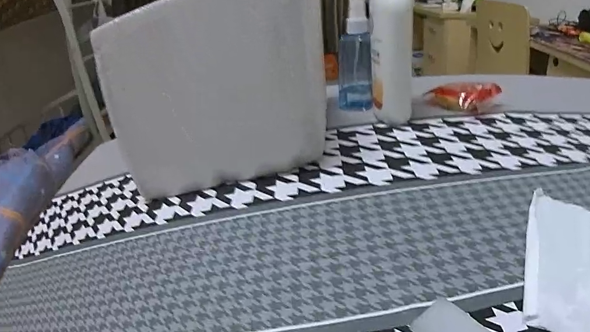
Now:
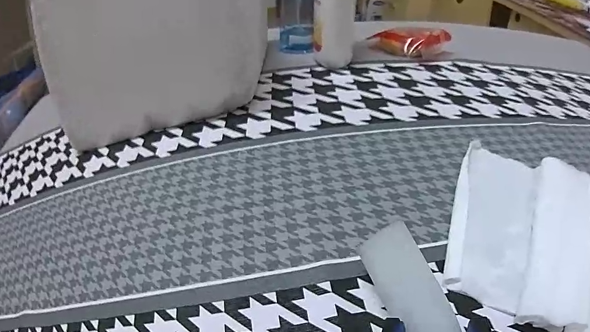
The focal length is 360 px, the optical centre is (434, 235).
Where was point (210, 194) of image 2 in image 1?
[294, 244]
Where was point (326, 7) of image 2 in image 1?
[384, 67]
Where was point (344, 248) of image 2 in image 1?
[430, 293]
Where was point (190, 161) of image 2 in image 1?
[269, 213]
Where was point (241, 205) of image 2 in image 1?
[326, 254]
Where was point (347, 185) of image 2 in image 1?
[425, 235]
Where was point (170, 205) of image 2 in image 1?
[253, 253]
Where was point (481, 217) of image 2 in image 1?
[551, 260]
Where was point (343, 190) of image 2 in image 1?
[423, 240]
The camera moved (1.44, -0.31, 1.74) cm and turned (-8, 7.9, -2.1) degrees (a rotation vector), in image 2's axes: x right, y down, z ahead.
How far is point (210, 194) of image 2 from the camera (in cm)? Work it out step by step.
Match in image 1: (294, 244)
Lens distortion: too large to triangulate
Depth by eye ≈ 17.4 cm
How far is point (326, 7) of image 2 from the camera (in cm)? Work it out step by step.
Match in image 1: (384, 67)
Lens distortion: too large to triangulate
Depth by eye ≈ 25.5 cm
